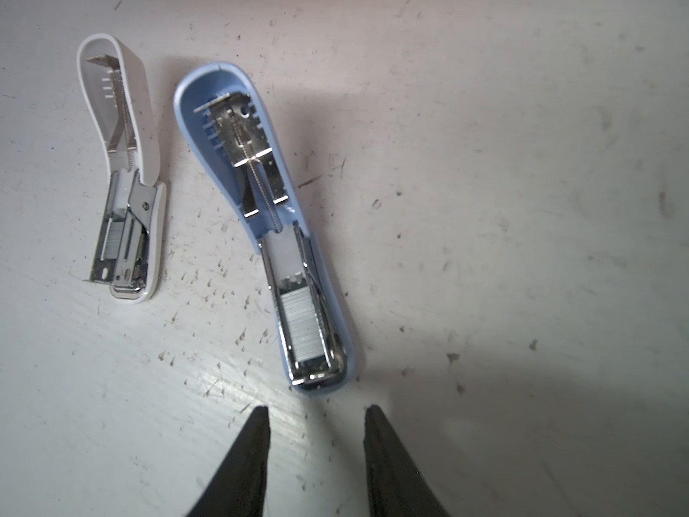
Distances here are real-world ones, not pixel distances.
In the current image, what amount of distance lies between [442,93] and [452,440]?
12.3 cm

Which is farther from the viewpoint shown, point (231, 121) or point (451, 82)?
point (451, 82)

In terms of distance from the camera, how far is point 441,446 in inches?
4.07

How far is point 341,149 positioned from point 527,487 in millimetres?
130

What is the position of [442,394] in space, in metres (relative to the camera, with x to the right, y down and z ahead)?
(0.033, 0.044, 0.106)

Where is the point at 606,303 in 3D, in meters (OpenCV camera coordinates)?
(0.083, 0.013, 0.101)

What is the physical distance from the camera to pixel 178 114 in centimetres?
8.5

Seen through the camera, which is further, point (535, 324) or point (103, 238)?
point (103, 238)

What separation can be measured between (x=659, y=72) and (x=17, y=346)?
0.32m

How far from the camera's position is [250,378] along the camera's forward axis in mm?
120

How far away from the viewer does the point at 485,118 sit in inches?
4.63

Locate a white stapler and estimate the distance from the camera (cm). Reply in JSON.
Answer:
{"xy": [128, 179], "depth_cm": 13.0}

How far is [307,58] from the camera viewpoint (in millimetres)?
138

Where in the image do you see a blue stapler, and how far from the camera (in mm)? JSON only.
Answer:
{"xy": [276, 250], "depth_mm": 111}

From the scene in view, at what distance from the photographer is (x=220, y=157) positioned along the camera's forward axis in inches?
3.76

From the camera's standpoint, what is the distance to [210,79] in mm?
82

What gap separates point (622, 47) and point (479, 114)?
0.05m

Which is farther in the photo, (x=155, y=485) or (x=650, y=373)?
(x=155, y=485)

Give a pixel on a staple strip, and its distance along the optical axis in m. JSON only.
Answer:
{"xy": [305, 322], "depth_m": 0.106}

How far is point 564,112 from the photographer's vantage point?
0.11 meters
